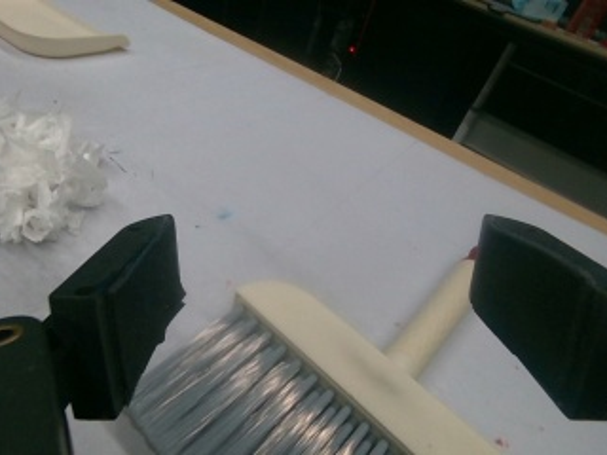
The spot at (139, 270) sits 76 mm from the camera.
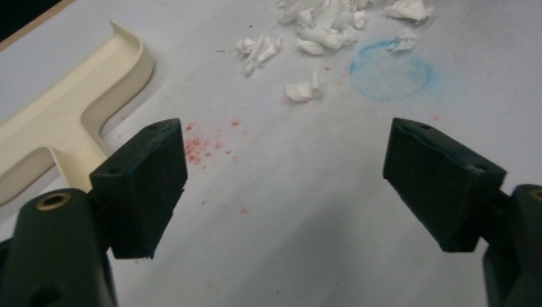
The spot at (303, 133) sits 156 mm from the camera.
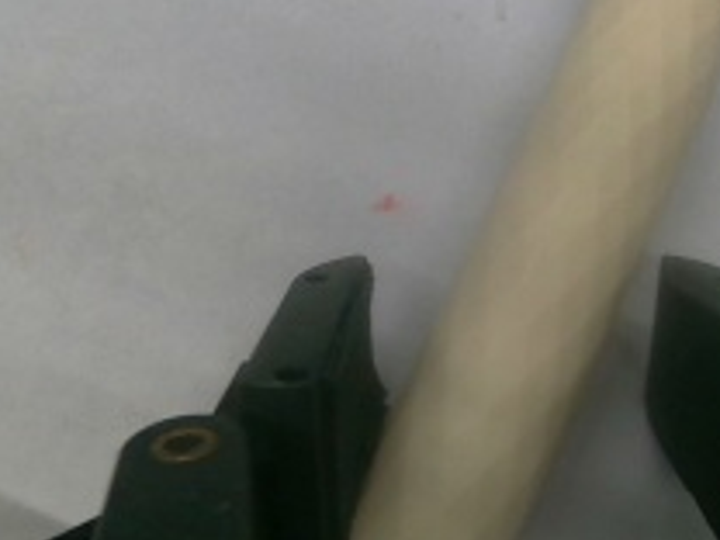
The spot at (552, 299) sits 98 mm from the camera.
